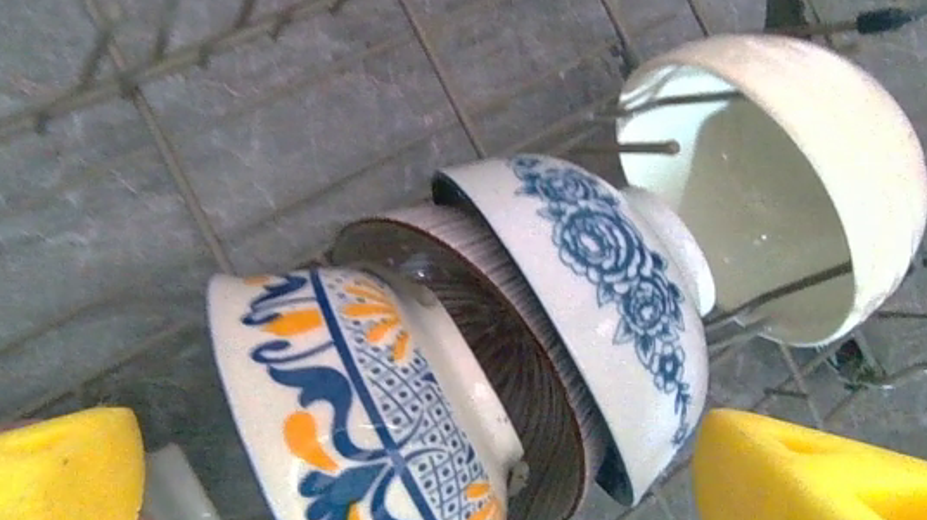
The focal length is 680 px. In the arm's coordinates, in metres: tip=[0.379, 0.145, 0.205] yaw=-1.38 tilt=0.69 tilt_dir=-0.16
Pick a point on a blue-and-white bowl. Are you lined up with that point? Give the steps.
Blue-and-white bowl: at (383, 443)
Where the gripper would land if it went straight down: (350, 397)
Gap right in the image ≈ 0.007 m
Gap up in the image ≈ -0.010 m
Image right, in the arm's axes = (cos(yaw), sin(yaw)) = (cos(-1.38), sin(-1.38)) = (0.190, -0.982)
Image up, in the arm's axes = (-sin(yaw), cos(yaw)) = (0.982, 0.190)
Move = gap right × image right + gap up × image up = 0.007 × (0.190, -0.982) + (-0.010) × (0.982, 0.190) = (-0.008, -0.009) m
Target = tip + move = (0.379, 0.145) + (-0.008, -0.009) = (0.371, 0.136) m
Distance to move = √((-0.008)² + (-0.009)²) = 0.012 m
Lined up (within 0.02 m)? 0.012 < 0.02, so yes
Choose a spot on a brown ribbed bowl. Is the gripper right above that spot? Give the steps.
Brown ribbed bowl: at (440, 246)
Where the gripper would land if it went straight down: (350, 397)
Gap right in the image ≈ 0.028 m
Gap up in the image ≈ 0.036 m
Image right, in the arm's axes = (cos(yaw), sin(yaw)) = (cos(-1.38), sin(-1.38)) = (0.190, -0.982)
Image up, in the arm's axes = (-sin(yaw), cos(yaw)) = (0.982, 0.190)
Move = gap right × image right + gap up × image up = 0.028 × (0.190, -0.982) + 0.036 × (0.982, 0.190) = (0.041, -0.021) m
Target = tip + move = (0.379, 0.145) + (0.041, -0.021) = (0.420, 0.124) m
Distance to move = √(0.041² + (-0.021)²) = 0.046 m
Lined up (within 0.02 m)? 0.046 ≥ 0.02, so no
